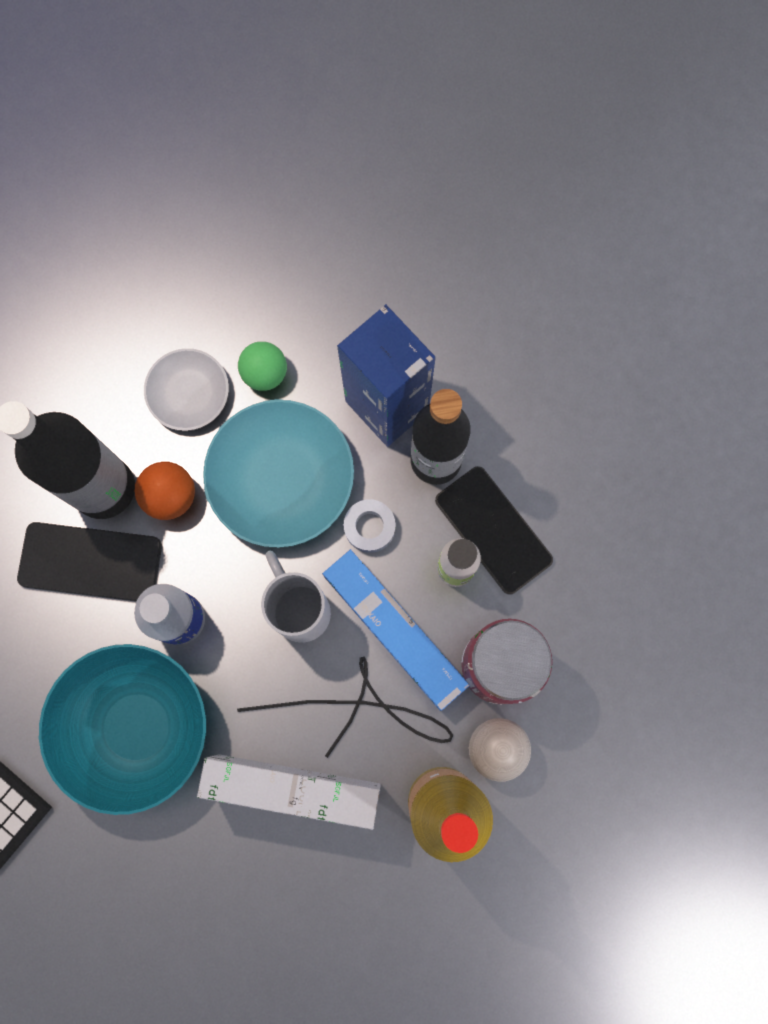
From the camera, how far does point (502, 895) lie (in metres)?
1.155

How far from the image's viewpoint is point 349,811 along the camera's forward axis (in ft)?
3.544

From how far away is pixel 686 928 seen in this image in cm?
114.8

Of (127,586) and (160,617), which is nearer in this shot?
(160,617)

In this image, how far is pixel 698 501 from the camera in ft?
4.043

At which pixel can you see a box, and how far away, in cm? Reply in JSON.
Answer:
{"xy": [289, 790], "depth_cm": 108.4}

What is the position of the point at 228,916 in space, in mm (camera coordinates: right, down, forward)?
(-168, 437, 1153)

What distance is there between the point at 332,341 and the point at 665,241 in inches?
16.55

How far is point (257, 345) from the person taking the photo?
3.992 feet

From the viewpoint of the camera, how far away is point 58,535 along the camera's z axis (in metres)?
1.222

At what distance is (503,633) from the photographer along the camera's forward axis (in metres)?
1.081

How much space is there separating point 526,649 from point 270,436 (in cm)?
39.4

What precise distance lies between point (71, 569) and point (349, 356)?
1.375 ft

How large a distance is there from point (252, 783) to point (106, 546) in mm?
327

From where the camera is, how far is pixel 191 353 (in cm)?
125.2

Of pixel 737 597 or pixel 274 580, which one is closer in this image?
pixel 274 580

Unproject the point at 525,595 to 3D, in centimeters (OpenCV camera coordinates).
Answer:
(16.1, 9.5, 121.4)
